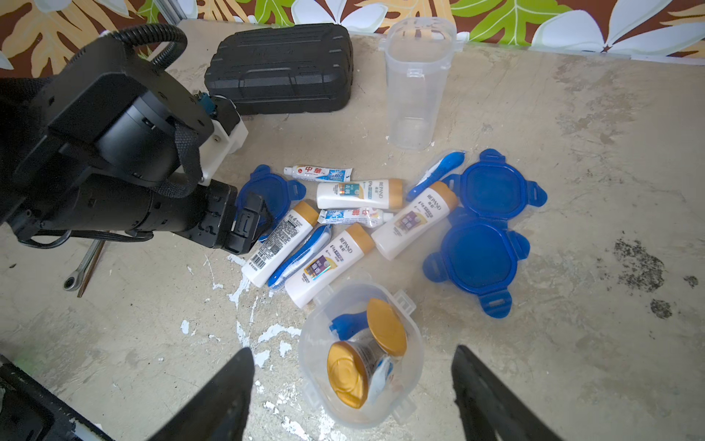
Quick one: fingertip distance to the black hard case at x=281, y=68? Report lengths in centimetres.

The black hard case at x=281, y=68 is 42.5 centimetres away.

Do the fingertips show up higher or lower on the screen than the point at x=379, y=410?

In the photo, the fingertips appear higher than the point at x=379, y=410.

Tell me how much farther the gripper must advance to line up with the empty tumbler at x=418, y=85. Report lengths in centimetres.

24.6 centimetres.

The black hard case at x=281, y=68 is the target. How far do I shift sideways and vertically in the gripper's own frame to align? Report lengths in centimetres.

Move 11.4 centimetres to the left and 11.3 centimetres up.

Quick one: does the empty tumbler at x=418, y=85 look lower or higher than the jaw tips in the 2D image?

In the 2D image, the empty tumbler at x=418, y=85 appears higher than the jaw tips.

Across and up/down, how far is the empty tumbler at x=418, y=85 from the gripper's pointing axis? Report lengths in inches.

To line the gripper up with the empty tumbler at x=418, y=85 in its own frame, it should move 2.8 inches to the right and 3.5 inches up.

